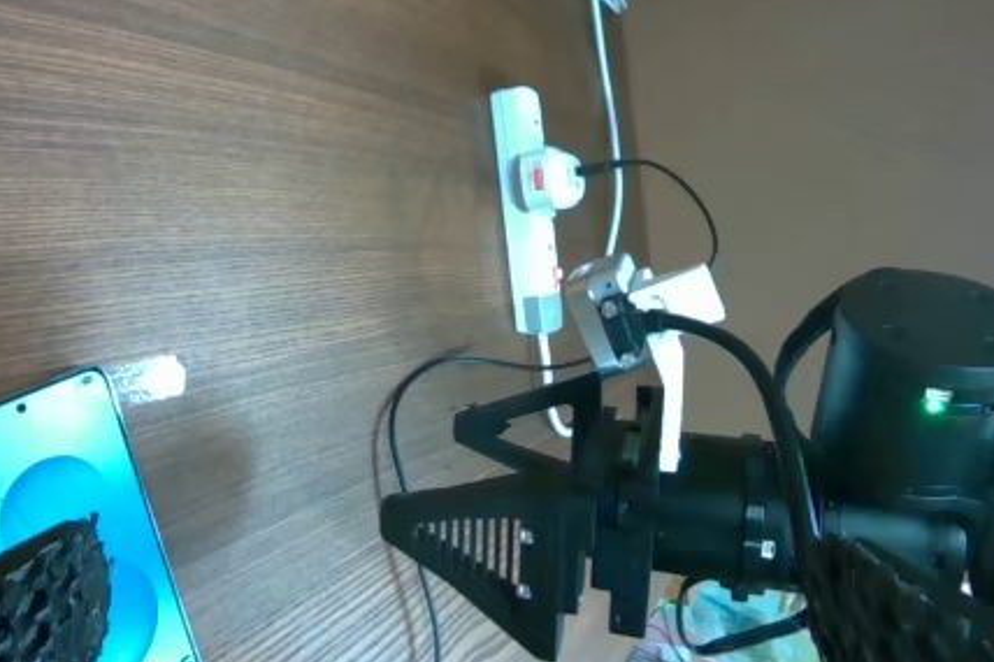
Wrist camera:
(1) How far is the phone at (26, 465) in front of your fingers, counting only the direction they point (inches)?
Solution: 5.4 in
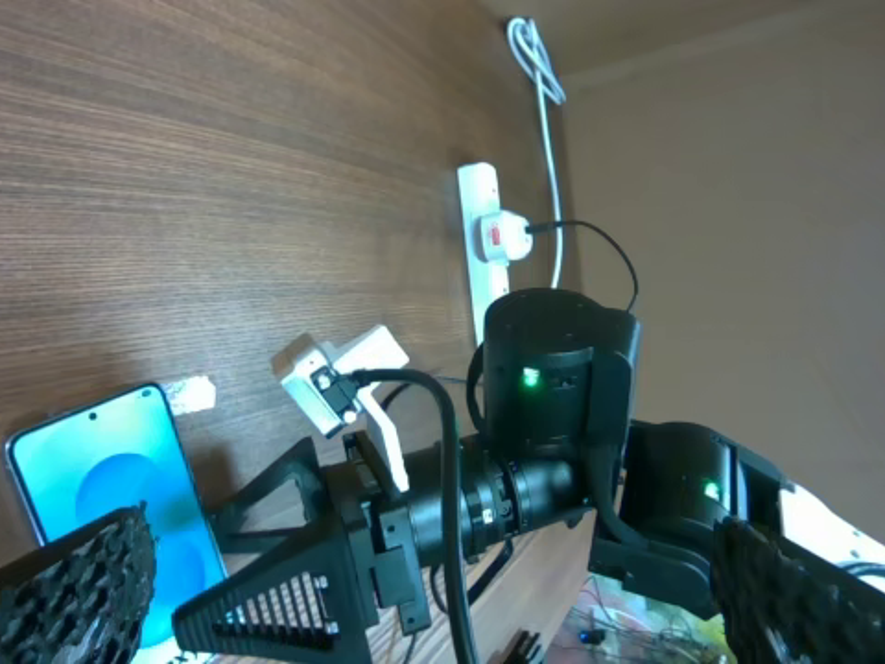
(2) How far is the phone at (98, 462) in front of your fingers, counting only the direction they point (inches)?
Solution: 5.5 in
